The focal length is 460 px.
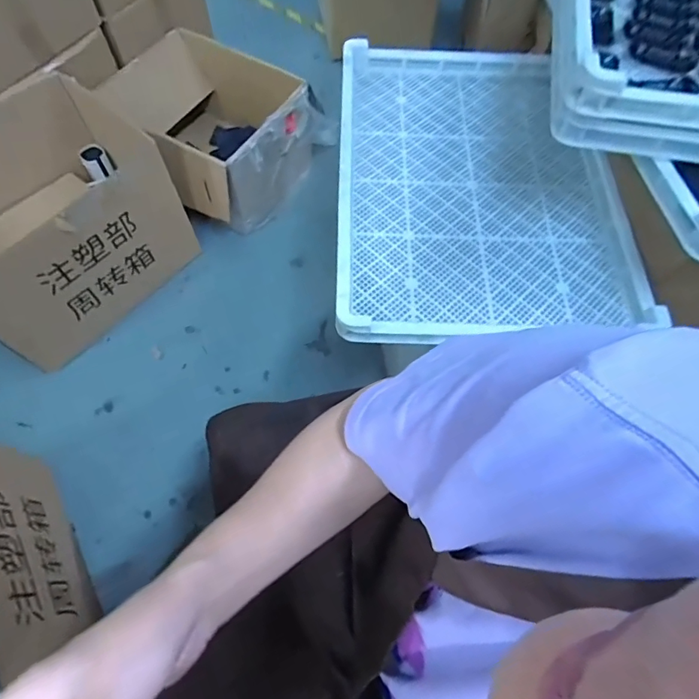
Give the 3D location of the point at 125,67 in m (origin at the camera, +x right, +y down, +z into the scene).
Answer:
(-0.636, -0.803, 1.312)

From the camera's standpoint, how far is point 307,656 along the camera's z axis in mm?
496

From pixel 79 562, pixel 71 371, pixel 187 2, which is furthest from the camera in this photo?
pixel 187 2

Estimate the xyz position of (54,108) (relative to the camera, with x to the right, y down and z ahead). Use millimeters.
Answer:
(-754, -615, 1177)

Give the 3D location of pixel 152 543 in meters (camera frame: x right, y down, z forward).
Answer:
(-0.456, 0.449, 1.070)

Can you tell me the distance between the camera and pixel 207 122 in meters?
1.49

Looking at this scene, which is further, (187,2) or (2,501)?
(187,2)

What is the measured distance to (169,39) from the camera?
52.20 inches

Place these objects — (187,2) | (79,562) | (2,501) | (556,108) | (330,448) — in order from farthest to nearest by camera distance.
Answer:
(187,2)
(79,562)
(2,501)
(556,108)
(330,448)

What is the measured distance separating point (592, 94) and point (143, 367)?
1.16m

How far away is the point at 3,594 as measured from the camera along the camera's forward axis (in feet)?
2.43

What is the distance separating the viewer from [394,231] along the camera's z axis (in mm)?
941

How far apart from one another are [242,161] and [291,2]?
3.292 feet

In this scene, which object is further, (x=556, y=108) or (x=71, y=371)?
(x=71, y=371)

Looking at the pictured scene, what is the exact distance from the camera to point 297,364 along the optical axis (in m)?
1.25

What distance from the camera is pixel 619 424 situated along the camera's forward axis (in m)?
0.15

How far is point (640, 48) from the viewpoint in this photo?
2.399 ft

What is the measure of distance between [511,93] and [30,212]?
129.0 centimetres

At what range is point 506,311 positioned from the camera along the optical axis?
87.1cm

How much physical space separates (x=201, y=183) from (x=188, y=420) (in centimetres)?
62.6

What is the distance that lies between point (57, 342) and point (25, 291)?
0.17m

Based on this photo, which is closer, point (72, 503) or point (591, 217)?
point (591, 217)

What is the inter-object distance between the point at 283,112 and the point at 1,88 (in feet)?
2.17
